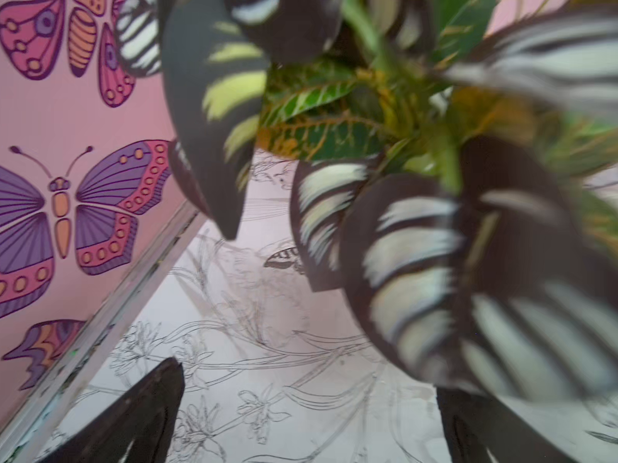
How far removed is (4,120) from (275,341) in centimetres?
28.2

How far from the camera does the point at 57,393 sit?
0.798 ft

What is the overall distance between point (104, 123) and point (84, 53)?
0.196ft

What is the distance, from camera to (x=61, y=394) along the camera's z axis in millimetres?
239

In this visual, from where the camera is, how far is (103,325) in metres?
0.283

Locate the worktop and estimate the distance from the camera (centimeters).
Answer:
(273, 361), 23.7 centimeters

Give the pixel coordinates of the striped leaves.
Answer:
[474, 280]

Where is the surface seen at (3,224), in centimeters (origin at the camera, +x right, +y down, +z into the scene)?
(-26.2, -0.6, 22.4)

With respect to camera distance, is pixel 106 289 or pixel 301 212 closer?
pixel 301 212

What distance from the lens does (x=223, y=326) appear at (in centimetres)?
25.7

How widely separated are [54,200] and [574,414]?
482 mm

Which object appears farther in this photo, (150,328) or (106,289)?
(106,289)

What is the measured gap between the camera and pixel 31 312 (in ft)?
0.851

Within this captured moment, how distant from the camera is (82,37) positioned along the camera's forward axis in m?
0.240

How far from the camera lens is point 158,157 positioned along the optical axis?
35.0 cm

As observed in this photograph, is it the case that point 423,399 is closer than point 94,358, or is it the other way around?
point 423,399

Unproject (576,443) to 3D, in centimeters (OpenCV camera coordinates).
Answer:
(19.7, 14.6, 19.3)

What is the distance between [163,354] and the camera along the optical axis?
0.246 meters

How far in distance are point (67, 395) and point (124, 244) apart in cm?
16.0
